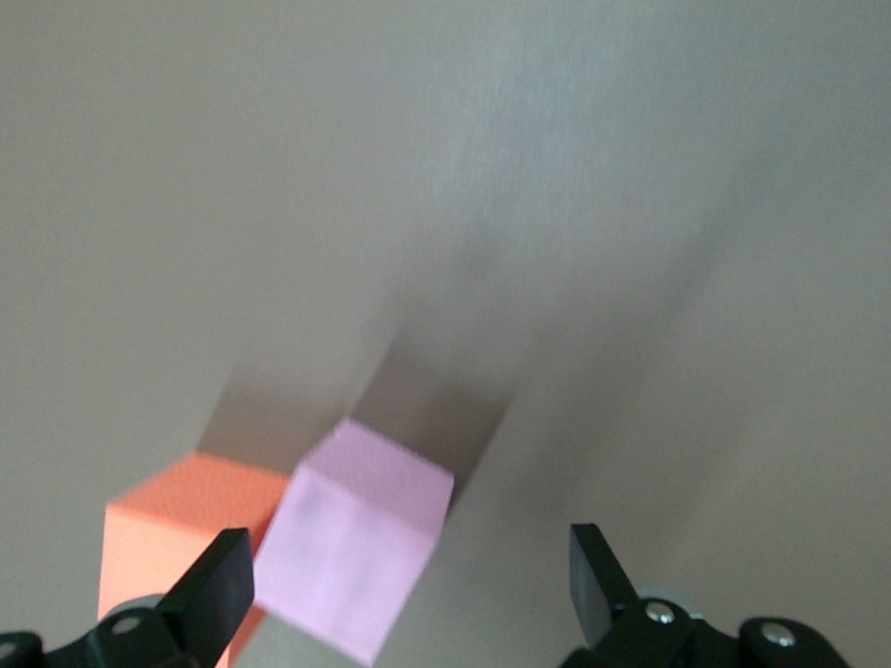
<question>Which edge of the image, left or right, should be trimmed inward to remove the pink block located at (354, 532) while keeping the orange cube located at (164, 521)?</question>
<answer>right</answer>
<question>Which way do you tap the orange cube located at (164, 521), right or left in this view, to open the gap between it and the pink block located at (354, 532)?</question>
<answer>left</answer>
